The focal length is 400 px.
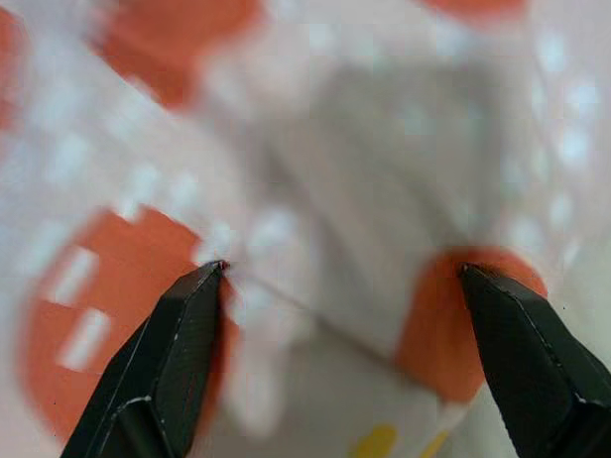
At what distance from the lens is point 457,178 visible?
111 millimetres

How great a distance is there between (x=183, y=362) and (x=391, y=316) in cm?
5.4

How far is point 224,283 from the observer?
0.11 meters

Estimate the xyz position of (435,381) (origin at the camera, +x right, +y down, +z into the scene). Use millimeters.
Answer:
(35, 41, 108)

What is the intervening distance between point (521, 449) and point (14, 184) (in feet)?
0.45

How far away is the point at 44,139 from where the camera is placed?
0.359ft

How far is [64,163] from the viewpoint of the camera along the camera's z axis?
0.11 meters

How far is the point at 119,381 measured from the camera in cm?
7.0

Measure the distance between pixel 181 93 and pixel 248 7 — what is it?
30mm

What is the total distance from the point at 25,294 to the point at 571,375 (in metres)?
0.12

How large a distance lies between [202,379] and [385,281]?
0.169 feet

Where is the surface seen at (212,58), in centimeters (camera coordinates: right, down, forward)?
(-2.5, -4.6, 10.7)

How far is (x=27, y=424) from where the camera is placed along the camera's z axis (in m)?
0.10

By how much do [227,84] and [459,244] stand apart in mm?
78

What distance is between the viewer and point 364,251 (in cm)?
10.6

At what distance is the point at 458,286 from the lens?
4.35 inches

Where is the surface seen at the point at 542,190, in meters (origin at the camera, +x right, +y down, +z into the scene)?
(0.068, -0.011, 0.113)

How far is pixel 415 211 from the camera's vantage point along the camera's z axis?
11.0 cm
